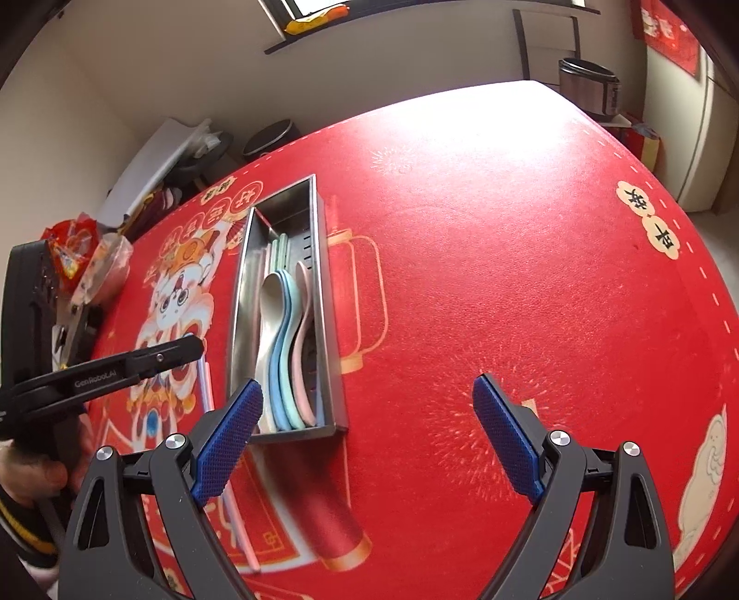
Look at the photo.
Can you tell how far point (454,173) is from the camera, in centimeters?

28.9 cm

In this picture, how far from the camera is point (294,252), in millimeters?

313 mm

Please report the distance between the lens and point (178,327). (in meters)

0.338 m

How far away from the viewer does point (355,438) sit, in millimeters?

195 mm

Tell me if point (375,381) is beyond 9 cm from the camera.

Yep

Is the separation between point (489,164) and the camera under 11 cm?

Nope

